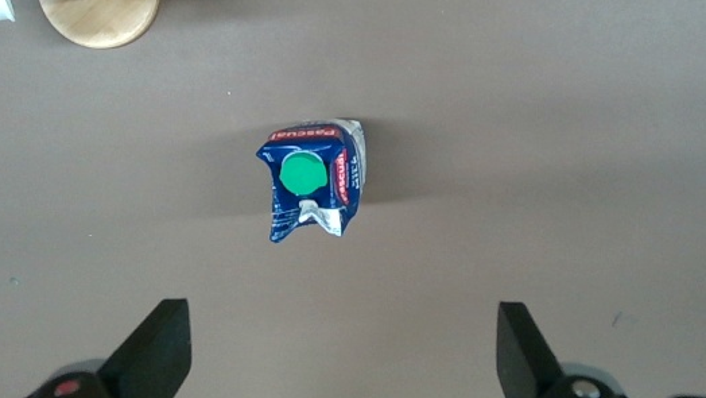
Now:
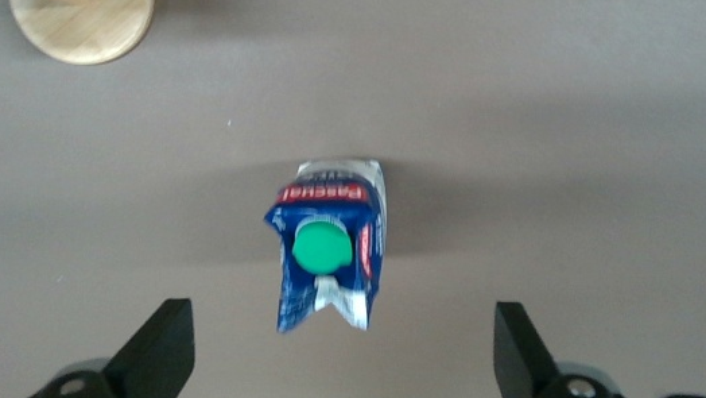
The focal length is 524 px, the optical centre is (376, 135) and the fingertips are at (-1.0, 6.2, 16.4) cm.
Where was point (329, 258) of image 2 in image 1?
[309, 181]
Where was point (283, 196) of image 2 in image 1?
[272, 137]
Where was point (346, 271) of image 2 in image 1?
[323, 191]
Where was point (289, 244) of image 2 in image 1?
[276, 173]
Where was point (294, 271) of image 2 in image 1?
[281, 194]
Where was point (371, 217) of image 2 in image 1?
[343, 152]
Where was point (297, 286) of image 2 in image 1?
[284, 206]
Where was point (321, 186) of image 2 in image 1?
[302, 129]
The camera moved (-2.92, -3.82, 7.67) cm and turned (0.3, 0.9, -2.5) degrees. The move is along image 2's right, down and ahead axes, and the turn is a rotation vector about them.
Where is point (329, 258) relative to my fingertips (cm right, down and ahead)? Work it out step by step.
Match in image 1: (309, 181)
Lens distortion: small
Corrected for the turn = (309, 181) rotated by (-0.3, -0.9, 2.5) degrees = (299, 181)
Shift in y = 181 - 258 = -77 px
Pixels from centre = 181 - 135 = 46 px
Depth = (focal length * move down - pixels from centre * move ahead) / shift = (524 * (-3.82) - 46 * 7.67) / (-77) = (-2001.68 - 352.82) / (-77) = -2354.5 / (-77) = 30.6 cm
Right of the camera = (x - centre x) * depth / focal length = (329 - 376) * 30.6 / 524 = -2.7 cm
Down from the camera = (y - centre y) * depth / focal length = (258 - 135) * 30.6 / 524 = 7.2 cm
Offset = (right, down, depth) - fingertips = (-2.7, 7.2, 30.6) - (-1.0, 6.2, 16.4) = (-1.7, 1.0, 14.2) cm
Between the fingers? no
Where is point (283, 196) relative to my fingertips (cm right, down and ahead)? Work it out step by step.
Match in image 1: (272, 137)
Lens distortion: small
Corrected for the turn = (272, 137) rotated by (-0.3, -0.9, 2.5) degrees = (263, 135)
Shift in y = 135 - 196 = -61 px
Pixels from centre = 135 - 135 = 0 px
Depth = (focal length * move down - pixels from centre * move ahead) / shift = (524 * (-3.82) - 0 * 7.67) / (-61) = (-2001.68 - 0) / (-61) = -2001.68 / (-61) = 32.8 cm
Right of the camera = (x - centre x) * depth / focal length = (283 - 376) * 32.8 / 524 = -5.8 cm
Down from the camera = (y - centre y) * depth / focal length = (196 - 135) * 32.8 / 524 = 3.8 cm
Offset = (right, down, depth) - fingertips = (-5.8, 3.8, 32.8) - (-1.0, 6.2, 16.4) = (-4.8, -2.4, 16.4) cm
Between the fingers? no
